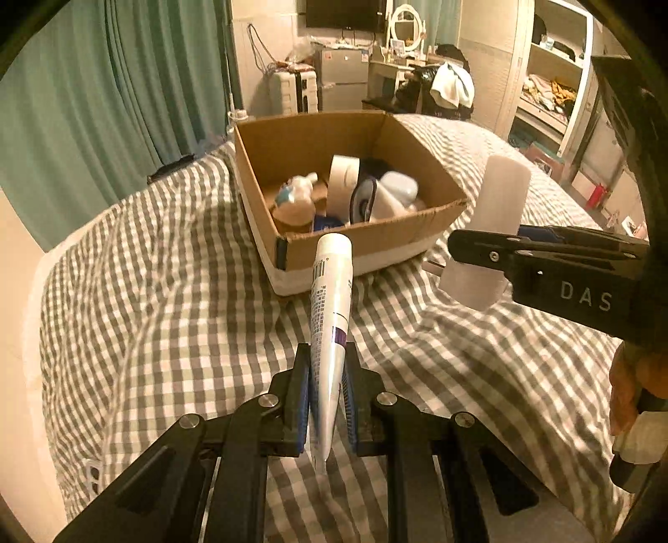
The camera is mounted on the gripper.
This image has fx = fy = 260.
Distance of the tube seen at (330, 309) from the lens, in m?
around 0.106m

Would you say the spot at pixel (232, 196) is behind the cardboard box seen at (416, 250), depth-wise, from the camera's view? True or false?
true

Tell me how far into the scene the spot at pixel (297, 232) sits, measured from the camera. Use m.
around 0.305m

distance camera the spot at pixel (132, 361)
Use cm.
around 18.2cm

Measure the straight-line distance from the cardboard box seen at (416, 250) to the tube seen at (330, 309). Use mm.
around 218mm

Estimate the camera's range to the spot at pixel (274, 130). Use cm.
around 26.7cm

